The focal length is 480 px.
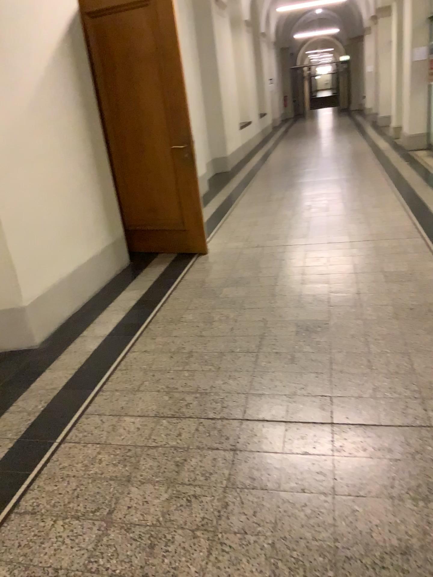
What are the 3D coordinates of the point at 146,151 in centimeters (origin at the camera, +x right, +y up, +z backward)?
(-64, 122, -444)

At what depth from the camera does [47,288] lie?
3.35m

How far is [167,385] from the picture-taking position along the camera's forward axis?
2543mm

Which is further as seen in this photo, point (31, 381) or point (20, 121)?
point (20, 121)

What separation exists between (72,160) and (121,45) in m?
1.22

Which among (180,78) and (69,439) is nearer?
(69,439)

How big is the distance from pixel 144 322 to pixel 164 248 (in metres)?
1.61

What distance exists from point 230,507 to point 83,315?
2.17 meters

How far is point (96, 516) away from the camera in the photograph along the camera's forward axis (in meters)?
1.77

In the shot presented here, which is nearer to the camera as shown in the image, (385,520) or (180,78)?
(385,520)

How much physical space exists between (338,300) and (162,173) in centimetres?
210

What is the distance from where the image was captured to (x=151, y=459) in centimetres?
202

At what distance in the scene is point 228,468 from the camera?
6.28 feet

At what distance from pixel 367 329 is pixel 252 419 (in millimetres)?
1042

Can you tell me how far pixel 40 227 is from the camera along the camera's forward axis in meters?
3.28

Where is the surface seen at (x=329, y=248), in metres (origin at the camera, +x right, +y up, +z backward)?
(1.02, 0.31, -4.29)

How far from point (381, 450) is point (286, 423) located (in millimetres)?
413

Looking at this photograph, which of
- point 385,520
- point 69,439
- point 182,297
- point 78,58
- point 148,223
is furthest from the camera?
point 148,223

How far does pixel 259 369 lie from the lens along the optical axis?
102 inches

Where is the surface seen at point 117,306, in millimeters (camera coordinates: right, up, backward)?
(-745, -185, -3635)

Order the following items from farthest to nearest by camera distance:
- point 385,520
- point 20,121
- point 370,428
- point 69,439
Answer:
point 20,121, point 69,439, point 370,428, point 385,520

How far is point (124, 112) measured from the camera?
14.4 ft

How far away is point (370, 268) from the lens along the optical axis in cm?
374
